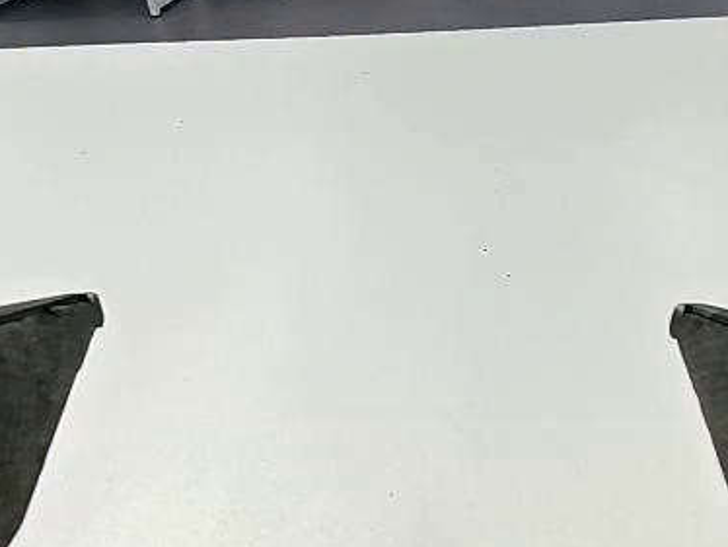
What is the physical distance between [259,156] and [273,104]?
6.4 cm

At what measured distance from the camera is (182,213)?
0.899 feet

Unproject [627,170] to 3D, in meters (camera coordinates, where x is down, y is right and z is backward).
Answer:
(-0.046, 0.118, -0.257)

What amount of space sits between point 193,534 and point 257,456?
25 millimetres

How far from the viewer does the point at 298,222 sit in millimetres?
255

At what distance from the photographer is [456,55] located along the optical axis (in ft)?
1.264

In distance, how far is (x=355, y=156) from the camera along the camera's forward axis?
11.64 inches

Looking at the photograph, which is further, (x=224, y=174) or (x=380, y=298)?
(x=224, y=174)

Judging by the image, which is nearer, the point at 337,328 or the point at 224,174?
the point at 337,328

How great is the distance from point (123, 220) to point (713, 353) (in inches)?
9.93

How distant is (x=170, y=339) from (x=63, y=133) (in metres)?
0.212

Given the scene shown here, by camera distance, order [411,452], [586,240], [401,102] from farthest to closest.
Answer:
1. [401,102]
2. [586,240]
3. [411,452]

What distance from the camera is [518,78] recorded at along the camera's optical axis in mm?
347

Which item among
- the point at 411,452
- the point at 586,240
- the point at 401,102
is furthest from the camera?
the point at 401,102

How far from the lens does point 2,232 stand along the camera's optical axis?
28.0cm

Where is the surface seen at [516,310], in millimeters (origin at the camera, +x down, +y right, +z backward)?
(13, 52, -198)

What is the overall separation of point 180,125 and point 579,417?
28.1 centimetres

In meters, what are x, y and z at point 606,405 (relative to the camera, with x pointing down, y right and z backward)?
(0.038, 0.069, -0.163)

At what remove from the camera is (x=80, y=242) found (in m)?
0.266

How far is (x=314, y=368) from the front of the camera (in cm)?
18.8

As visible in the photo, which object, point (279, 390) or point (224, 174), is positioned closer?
point (279, 390)

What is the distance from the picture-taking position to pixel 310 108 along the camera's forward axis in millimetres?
346

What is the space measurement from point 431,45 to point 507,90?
0.309 ft
